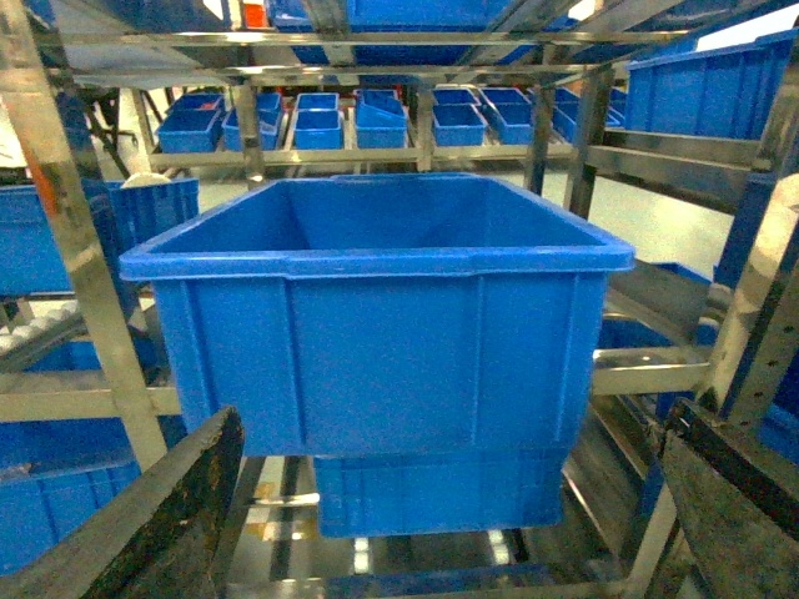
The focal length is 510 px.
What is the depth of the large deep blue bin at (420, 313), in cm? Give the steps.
Physical size ~ 31.1 cm
Edge pixels: (163, 320), (601, 309)
Size in the image = sqrt((601 - 163)**2 + (320 - 309)**2) = 438 px
Depth = focal length * physical size / size in the image = 510 * 31.1 / 438 = 36.2 cm
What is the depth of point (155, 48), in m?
0.67
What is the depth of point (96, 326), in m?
0.47
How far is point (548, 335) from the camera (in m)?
0.36
